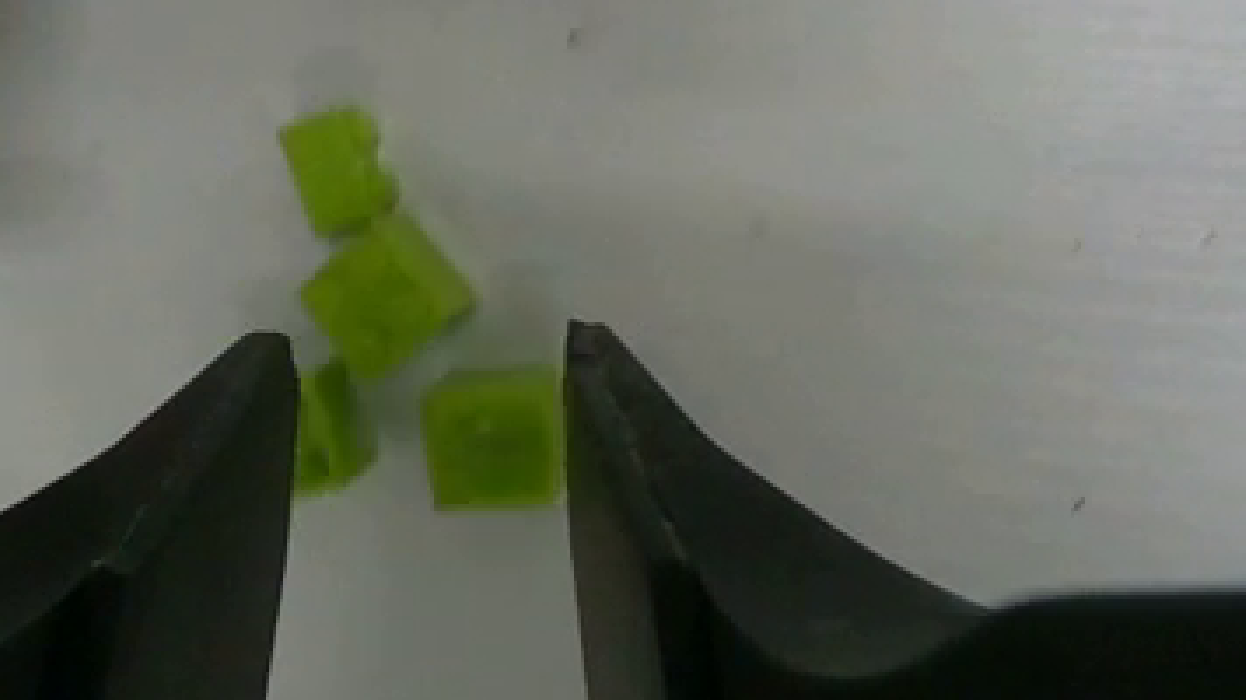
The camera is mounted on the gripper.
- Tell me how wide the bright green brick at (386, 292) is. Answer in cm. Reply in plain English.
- It measures about 1.8cm.
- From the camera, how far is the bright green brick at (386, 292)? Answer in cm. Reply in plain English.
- Close to 17.7cm.
